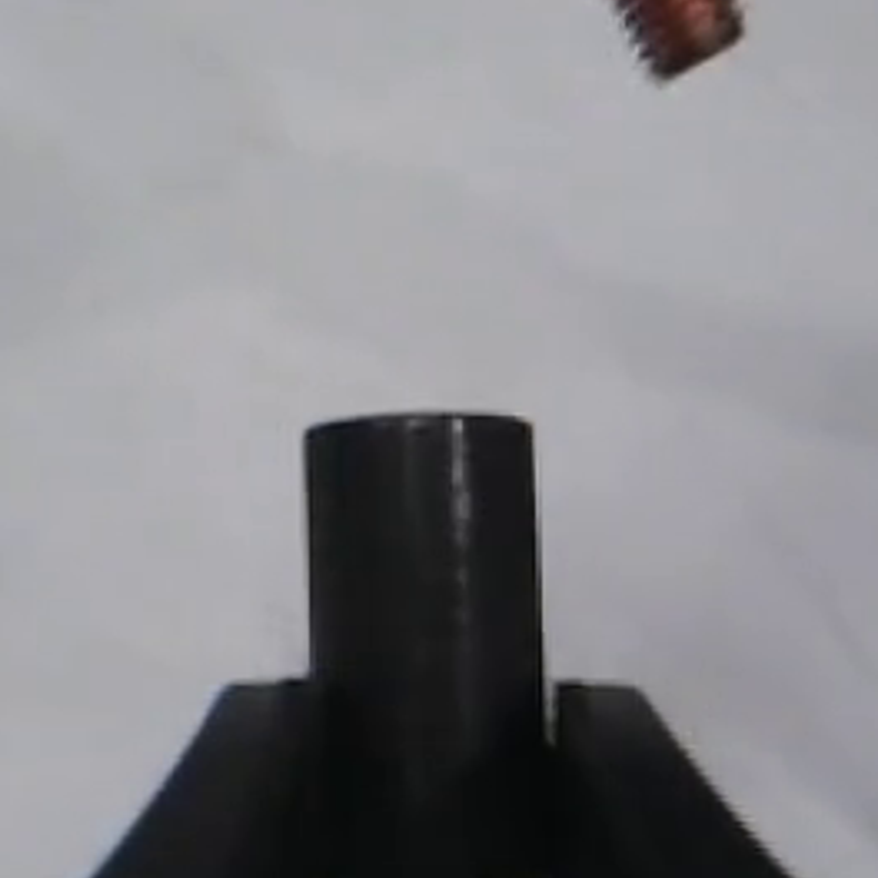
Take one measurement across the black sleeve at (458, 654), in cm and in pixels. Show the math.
True size ~ 1.7 cm
Edges: (310, 657), (540, 653)
Size in pixels = sqrt((540 - 310)**2 + (657 - 653)**2) = 230 px
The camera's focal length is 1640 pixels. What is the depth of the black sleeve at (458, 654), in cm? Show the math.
Depth = focal length * true size / size in pixels = 1640 * 1.7 / 230 = 12.1 cm
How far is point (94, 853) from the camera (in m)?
0.366
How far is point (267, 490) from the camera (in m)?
0.461
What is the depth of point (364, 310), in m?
0.534
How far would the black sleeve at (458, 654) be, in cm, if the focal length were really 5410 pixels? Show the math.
Depth = focal length * true size / size in pixels = 5410 * 1.7 / 230 = 40.0 cm
